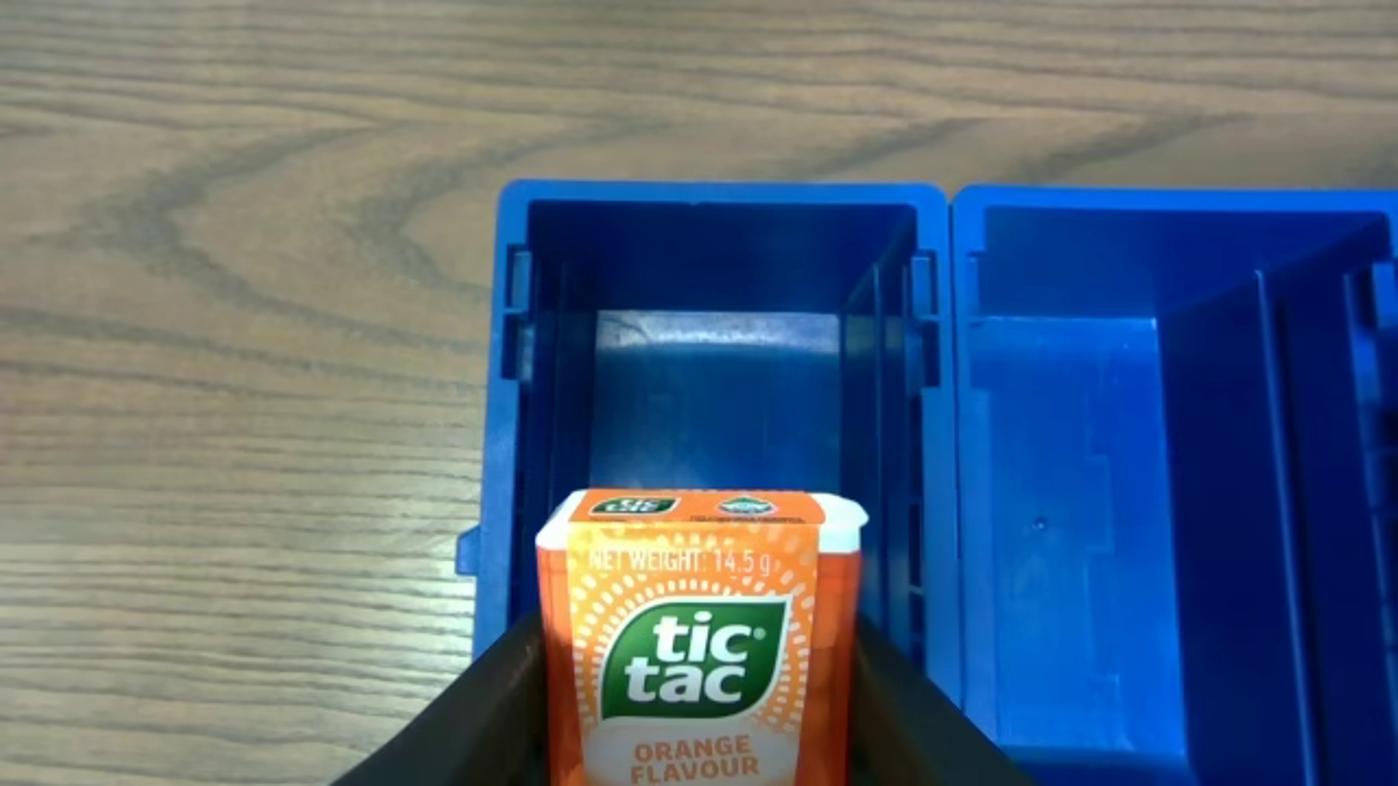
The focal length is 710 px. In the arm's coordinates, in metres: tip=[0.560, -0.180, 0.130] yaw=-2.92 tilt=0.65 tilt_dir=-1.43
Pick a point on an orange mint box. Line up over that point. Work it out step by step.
Orange mint box: at (700, 634)
Spot straight below the gripper: (685, 656)
Gap right in the image ≈ 0.002 m
Gap up in the image ≈ 0.007 m
Image right, in the arm's axes = (cos(yaw), sin(yaw)) = (cos(-2.92), sin(-2.92)) = (-0.976, -0.220)
Image up, in the arm's axes = (-sin(yaw), cos(yaw)) = (0.220, -0.976)
Move = gap right · image right + gap up · image up = 0.002 · (-0.976, -0.220) + 0.007 · (0.220, -0.976) = (0.000, -0.007) m
Goal = tip + move = (0.560, -0.180) + (0.000, -0.007) = (0.560, -0.187) m
Distance to move = √(0.000² + (-0.007)²) = 0.007 m
Already lined up (within 0.02 m)? 0.007 < 0.02, so yes
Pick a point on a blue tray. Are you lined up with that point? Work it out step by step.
Blue tray: at (721, 201)
Spot straight below the gripper: (685, 656)
Gap right in the image ≈ 0.006 m
Gap up in the image ≈ 0.088 m
Image right, in the arm's axes = (cos(yaw), sin(yaw)) = (cos(-2.92), sin(-2.92)) = (-0.976, -0.220)
Image up, in the arm's axes = (-sin(yaw), cos(yaw)) = (0.220, -0.976)
Move = gap right · image right + gap up · image up = 0.006 · (-0.976, -0.220) + 0.088 · (0.220, -0.976) = (0.014, -0.087) m
Goal = tip + move = (0.560, -0.180) + (0.014, -0.087) = (0.574, -0.267) m
Distance to move = √(0.014² + (-0.087)²) = 0.088 m
Lined up (within 0.02 m)? 0.088 ≥ 0.02, so no
